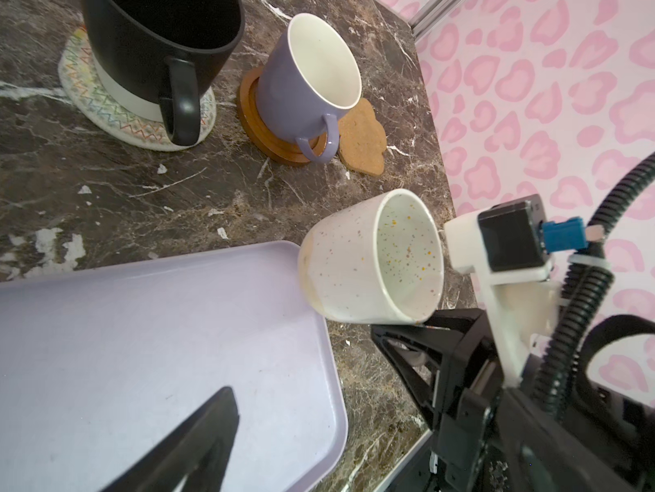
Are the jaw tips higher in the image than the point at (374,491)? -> Yes.
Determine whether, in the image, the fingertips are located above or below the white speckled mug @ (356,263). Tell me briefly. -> In the image, the fingertips are below the white speckled mug @ (356,263).
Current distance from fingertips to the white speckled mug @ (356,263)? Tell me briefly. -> The gap is 91 mm.
